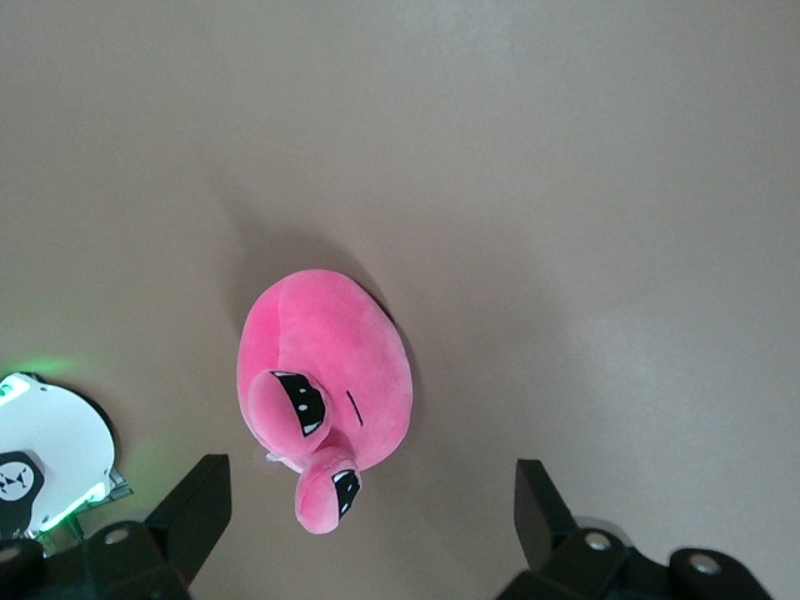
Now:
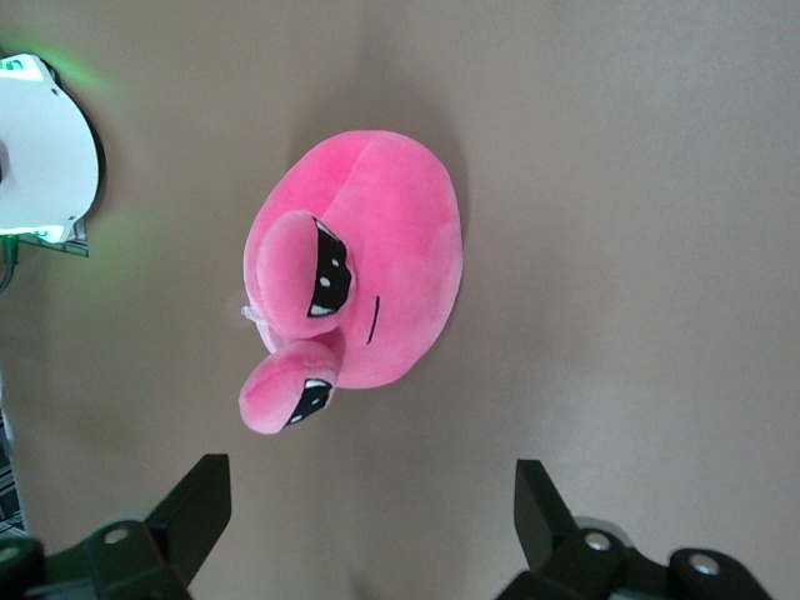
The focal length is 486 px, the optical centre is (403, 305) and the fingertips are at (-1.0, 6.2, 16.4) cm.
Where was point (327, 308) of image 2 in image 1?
[315, 422]
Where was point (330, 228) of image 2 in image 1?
[286, 369]
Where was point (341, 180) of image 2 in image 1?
[277, 331]
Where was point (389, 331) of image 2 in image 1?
[371, 408]
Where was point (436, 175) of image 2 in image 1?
[337, 284]
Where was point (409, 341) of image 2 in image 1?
[391, 405]
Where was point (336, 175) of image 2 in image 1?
[272, 330]
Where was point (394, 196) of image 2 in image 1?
[316, 319]
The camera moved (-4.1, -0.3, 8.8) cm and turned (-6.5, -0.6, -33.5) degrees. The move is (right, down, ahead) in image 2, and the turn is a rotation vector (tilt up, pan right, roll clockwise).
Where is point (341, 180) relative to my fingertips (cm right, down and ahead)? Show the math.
Match in image 1: (277, 331)
Lens distortion: small
Corrected for the turn = (277, 331) rotated by (6.5, 0.6, 33.5) degrees = (303, 206)
Parallax in x = 303 - 341 = -38 px
Pixels from centre = 303 - 403 = -100 px
Depth = (focal length * move right - pixels from centre * move ahead) / parallax = (486 * (-4.1) - (-100) * 8.8) / (-38) = (-1992.6 - (-880)) / (-38) = -1112.6 / (-38) = 29.3 cm
Right of the camera = (x - centre x) * depth / focal length = (341 - 403) * 29.3 / 486 = -3.7 cm
Down from the camera = (y - centre y) * depth / focal length = (180 - 305) * 29.3 / 486 = -7.5 cm
Offset = (right, down, depth) - fingertips = (-3.7, -7.5, 29.3) - (-1.0, 6.2, 16.4) = (-2.7, -13.7, 12.9) cm
Between the fingers? no
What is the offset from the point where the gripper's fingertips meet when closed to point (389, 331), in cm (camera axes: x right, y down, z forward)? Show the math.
Match in image 1: (371, 408)
Lens distortion: small
Corrected for the turn = (371, 408) rotated by (6.5, 0.6, 33.5) degrees = (341, 322)
Parallax in x = 341 - 389 = -48 px
Pixels from centre = 341 - 403 = -62 px
Depth = (focal length * move right - pixels from centre * move ahead) / parallax = (486 * (-4.1) - (-62) * 8.8) / (-48) = (-1992.6 - (-545.6)) / (-48) = -1447 / (-48) = 30.1 cm
Right of the camera = (x - centre x) * depth / focal length = (389 - 403) * 30.1 / 486 = -0.9 cm
Down from the camera = (y - centre y) * depth / focal length = (331 - 305) * 30.1 / 486 = 1.6 cm
Offset = (right, down, depth) - fingertips = (-0.9, 1.6, 30.1) - (-1.0, 6.2, 16.4) = (0.1, -4.6, 13.7) cm
Between the fingers? no
